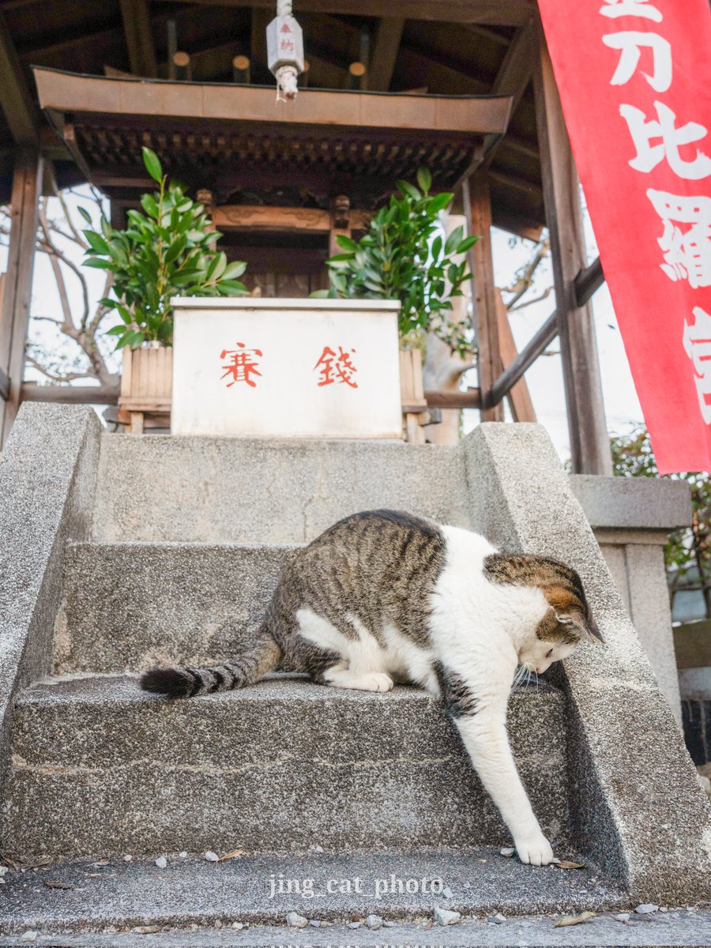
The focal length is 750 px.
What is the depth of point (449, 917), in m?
1.55
